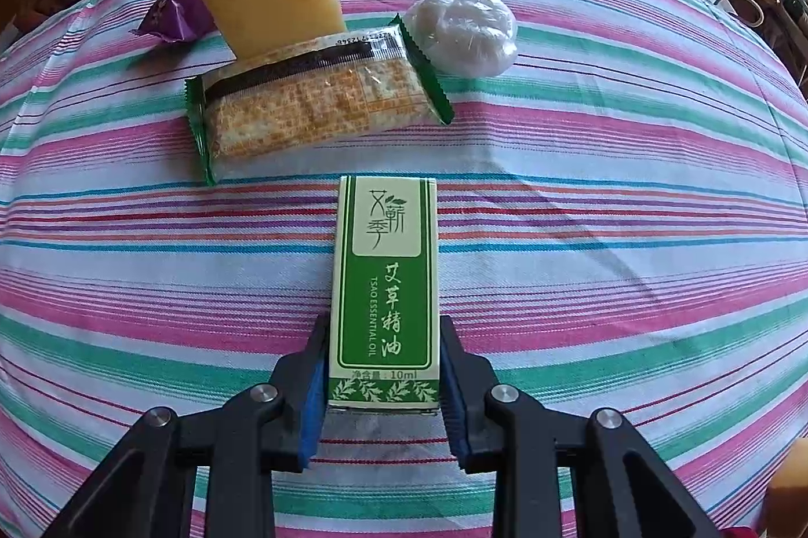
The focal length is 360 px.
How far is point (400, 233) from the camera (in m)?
0.11
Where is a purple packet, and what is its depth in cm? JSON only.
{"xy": [179, 16], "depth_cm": 15.4}
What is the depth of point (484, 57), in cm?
13.0
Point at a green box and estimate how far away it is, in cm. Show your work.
Position in the image: (385, 280)
Edge pixels: (382, 410), (385, 176)
Size in pixels = √((385 - 382)² + (410 - 176)²) = 234 px
Real size ≈ 7.0 cm
Depth = focal length · real size / size in pixels = 360 · 7.0 / 234 = 10.8 cm
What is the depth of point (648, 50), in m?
0.18
